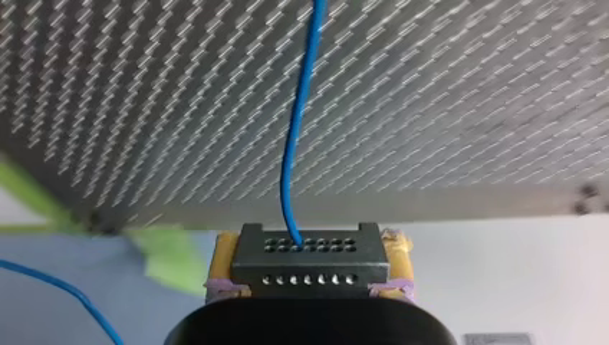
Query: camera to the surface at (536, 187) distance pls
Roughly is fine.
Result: 369 mm
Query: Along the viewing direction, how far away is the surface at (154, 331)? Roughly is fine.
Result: 729 mm
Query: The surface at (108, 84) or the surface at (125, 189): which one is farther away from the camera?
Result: The surface at (125, 189)
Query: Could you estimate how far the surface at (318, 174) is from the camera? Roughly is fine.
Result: 395 mm
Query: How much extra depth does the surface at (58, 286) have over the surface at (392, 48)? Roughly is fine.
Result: 347 mm
